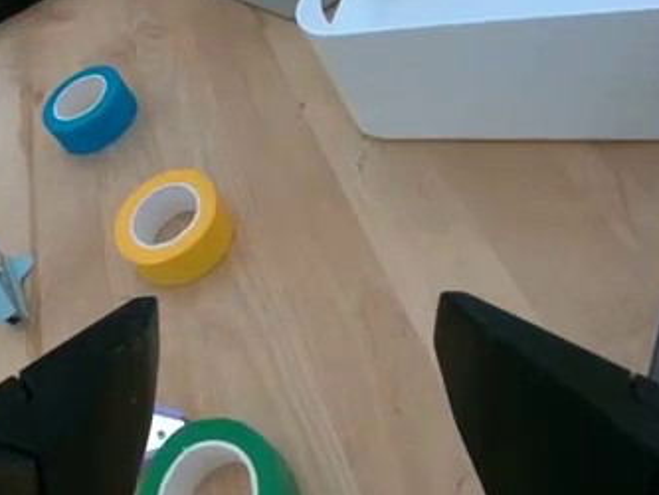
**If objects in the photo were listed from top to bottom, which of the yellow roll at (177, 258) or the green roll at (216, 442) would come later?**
the green roll

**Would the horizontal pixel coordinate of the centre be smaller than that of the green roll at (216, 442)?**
no

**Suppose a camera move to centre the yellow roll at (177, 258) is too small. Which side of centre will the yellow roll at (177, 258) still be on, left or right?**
left

